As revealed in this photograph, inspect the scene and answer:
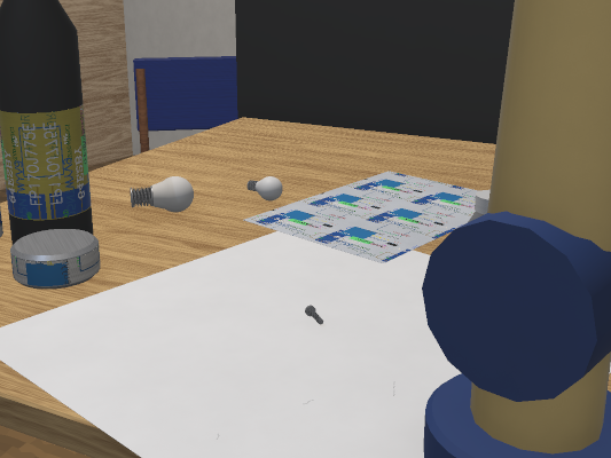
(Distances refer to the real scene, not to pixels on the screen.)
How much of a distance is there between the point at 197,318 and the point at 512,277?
361 mm

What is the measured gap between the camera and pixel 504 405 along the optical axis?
48.8cm

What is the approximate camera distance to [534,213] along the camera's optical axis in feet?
1.453

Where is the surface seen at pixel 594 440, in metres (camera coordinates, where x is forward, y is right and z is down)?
(0.496, 0.172, 0.126)

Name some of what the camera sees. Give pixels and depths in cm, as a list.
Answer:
- bulb (266,188): 104.3 cm
- bottle (39,105): 82.5 cm

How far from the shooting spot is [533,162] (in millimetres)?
436

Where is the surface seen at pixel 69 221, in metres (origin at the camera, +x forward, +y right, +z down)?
(0.877, -0.253, -0.008)

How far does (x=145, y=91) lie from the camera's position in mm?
2522

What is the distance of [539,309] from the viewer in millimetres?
437

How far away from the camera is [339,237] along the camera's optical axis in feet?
3.053

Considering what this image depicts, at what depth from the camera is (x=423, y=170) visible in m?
1.204

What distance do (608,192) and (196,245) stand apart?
1.814ft

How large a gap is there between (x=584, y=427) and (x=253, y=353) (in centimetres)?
27.8

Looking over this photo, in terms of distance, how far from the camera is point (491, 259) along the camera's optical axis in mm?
448
